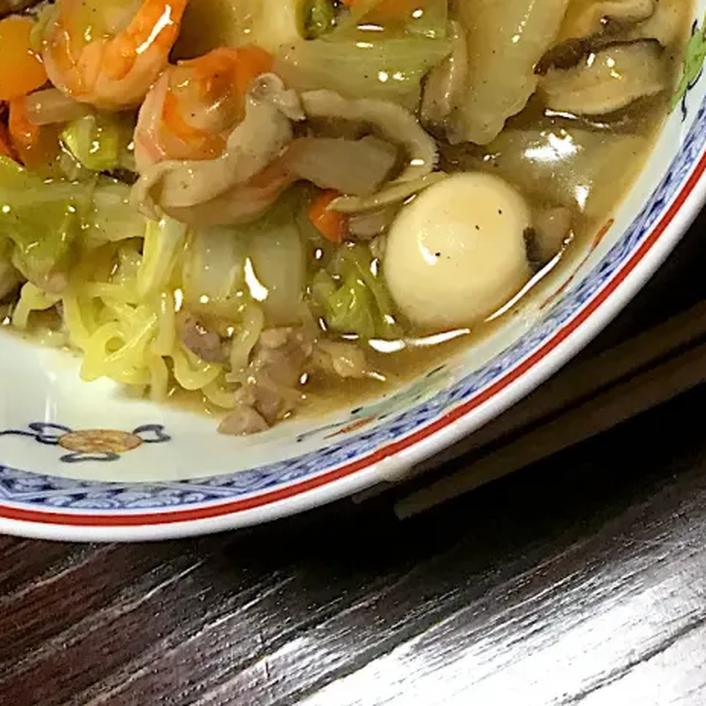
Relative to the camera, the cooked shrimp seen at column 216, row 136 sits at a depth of 36.6 cm.
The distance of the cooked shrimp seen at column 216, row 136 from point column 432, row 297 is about 5.3 cm.
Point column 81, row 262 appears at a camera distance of 39.1 cm.
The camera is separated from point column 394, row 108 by 37.8 cm.
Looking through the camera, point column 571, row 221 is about 38.2 cm away.
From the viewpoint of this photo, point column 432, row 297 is 37.3 cm away.
